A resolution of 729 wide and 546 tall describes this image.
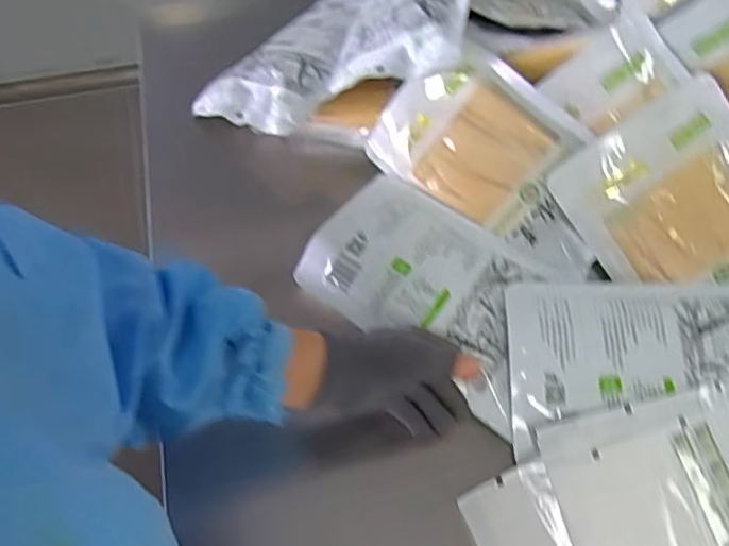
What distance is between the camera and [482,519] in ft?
1.595

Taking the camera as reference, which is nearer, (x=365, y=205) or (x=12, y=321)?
(x=12, y=321)

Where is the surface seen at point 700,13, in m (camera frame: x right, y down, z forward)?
(0.271, -0.209, 0.498)

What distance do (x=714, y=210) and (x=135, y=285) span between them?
18.82 inches

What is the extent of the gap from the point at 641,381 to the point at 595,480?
9.4 centimetres

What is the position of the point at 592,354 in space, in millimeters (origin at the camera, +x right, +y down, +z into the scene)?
(194, 69, 525)

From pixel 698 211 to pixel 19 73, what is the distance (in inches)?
77.74

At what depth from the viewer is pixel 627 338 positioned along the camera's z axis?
1.732 feet

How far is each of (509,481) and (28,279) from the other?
371 millimetres

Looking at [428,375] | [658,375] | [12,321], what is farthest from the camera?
[658,375]

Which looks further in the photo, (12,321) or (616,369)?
(616,369)

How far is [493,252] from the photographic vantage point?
587 mm

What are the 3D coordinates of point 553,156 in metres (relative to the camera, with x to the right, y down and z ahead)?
(0.179, -0.110, 0.586)

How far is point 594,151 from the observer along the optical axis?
537 millimetres

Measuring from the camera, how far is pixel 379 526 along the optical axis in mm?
540

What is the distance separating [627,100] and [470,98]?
5.52 inches

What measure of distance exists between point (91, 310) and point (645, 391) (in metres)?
0.423

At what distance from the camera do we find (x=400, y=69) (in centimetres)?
60.0

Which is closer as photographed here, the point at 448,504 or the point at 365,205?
the point at 448,504

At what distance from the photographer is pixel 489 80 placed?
0.585 metres

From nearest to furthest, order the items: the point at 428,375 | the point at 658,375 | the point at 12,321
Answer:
the point at 12,321, the point at 428,375, the point at 658,375

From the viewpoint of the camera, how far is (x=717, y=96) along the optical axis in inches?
21.04

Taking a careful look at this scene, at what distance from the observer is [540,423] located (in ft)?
1.699
